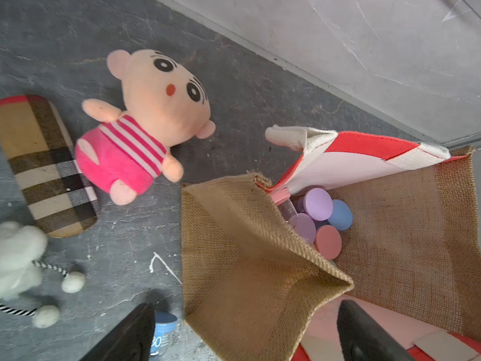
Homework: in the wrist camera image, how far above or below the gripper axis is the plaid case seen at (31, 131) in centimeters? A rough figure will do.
up: 3 cm

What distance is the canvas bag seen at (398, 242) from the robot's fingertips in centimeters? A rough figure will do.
26 cm

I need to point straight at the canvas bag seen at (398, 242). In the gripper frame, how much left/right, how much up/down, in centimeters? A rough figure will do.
right: 19 cm and down: 9 cm

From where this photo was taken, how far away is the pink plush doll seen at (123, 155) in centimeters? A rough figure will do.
25 cm

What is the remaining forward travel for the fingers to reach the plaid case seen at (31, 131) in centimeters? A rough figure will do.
19 cm

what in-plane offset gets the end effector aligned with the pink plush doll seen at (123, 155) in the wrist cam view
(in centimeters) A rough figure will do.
left: 14 cm and up: 1 cm

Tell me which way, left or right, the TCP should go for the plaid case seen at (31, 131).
left

